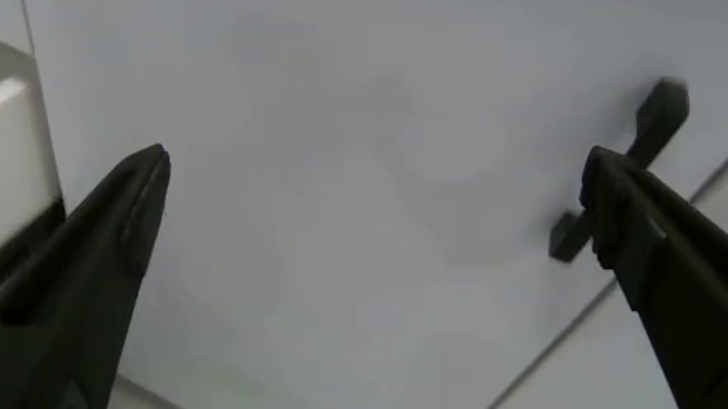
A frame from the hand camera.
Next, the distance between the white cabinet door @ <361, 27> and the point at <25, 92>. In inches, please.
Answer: Looks like 11.6 inches.
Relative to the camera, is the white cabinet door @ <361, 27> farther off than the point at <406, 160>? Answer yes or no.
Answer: No
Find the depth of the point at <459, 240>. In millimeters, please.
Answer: 327 millimeters from the camera.
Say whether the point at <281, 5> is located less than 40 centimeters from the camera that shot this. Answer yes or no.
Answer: Yes
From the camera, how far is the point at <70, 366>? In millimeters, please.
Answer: Its depth is about 76 millimeters.
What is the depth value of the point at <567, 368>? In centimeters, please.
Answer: 36.4 centimeters or so.
